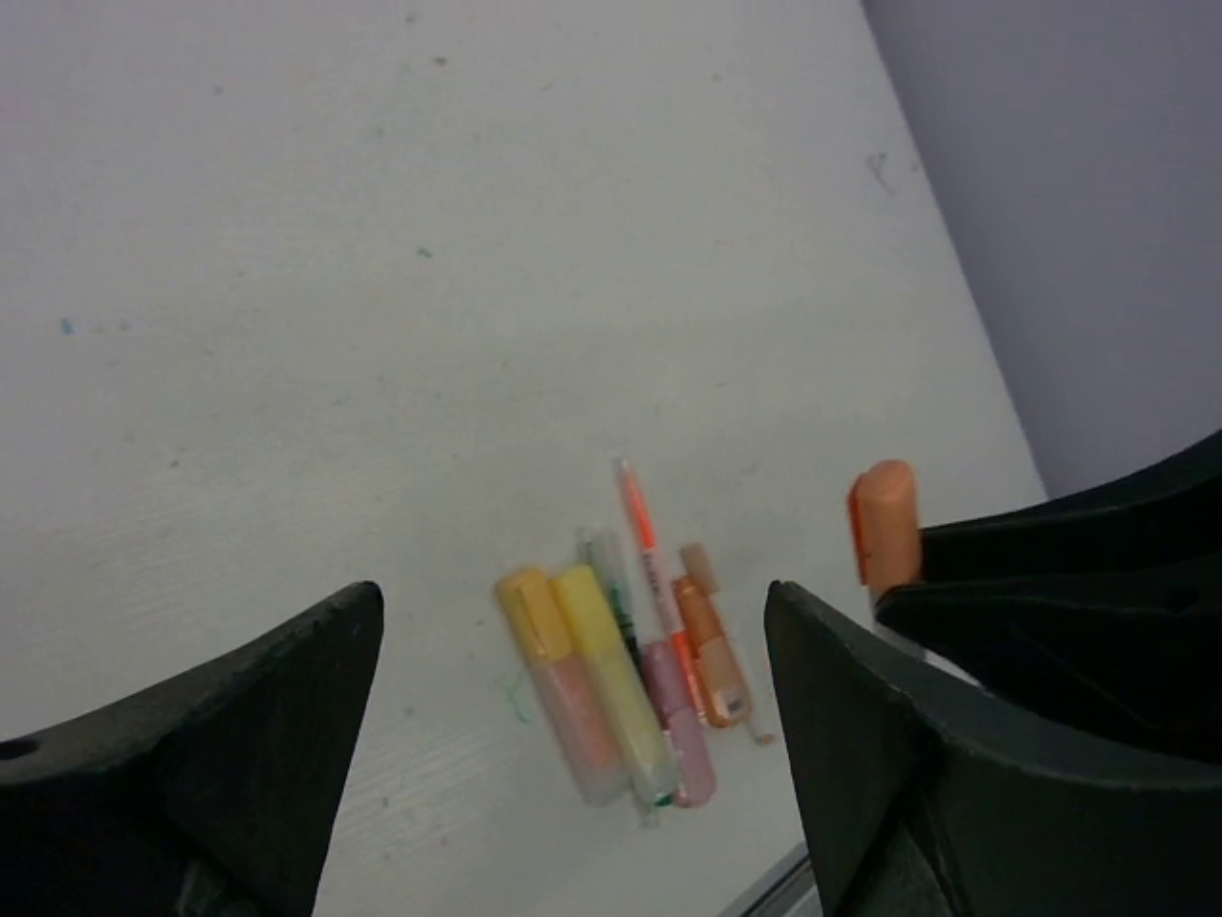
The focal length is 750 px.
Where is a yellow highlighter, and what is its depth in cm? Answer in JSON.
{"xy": [579, 597], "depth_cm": 36.4}
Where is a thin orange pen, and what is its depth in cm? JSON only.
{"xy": [638, 514], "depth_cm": 41.6}
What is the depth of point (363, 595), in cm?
13.6
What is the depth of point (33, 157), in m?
0.287
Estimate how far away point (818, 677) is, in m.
0.108
